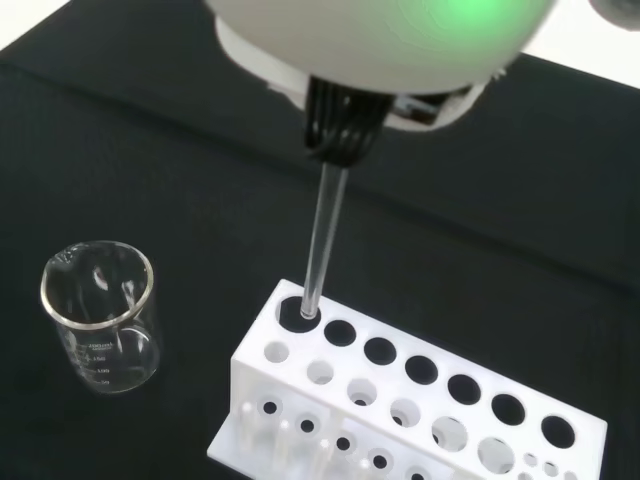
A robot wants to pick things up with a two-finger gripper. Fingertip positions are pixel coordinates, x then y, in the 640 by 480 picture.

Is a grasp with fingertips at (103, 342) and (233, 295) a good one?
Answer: No

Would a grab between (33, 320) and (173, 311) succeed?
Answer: Yes

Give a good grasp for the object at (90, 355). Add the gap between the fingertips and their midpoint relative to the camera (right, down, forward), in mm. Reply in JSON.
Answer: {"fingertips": [[33, 325], [171, 285]], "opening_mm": 90, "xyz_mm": [-147, 43, 415]}

